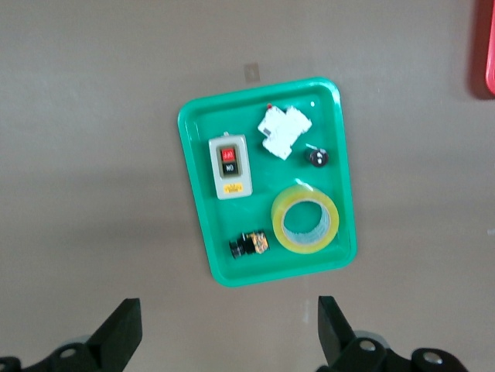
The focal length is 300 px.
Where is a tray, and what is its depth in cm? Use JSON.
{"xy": [236, 112], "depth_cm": 50.3}
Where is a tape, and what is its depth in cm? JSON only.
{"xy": [305, 243], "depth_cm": 51.2}
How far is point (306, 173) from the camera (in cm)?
53.0
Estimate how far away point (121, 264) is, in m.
0.560
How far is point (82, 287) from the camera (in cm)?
56.9
